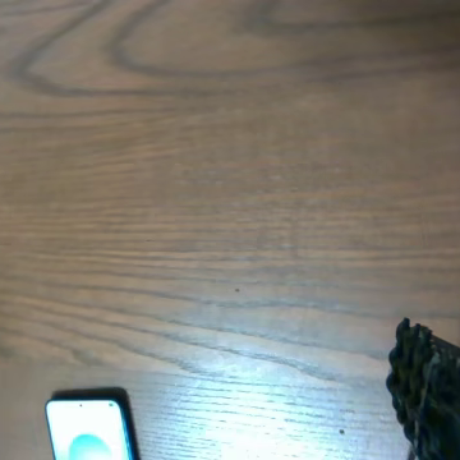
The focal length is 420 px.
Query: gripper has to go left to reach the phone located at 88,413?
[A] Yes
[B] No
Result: [A]
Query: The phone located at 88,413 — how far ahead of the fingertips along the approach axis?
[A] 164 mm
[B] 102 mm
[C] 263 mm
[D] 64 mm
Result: [A]
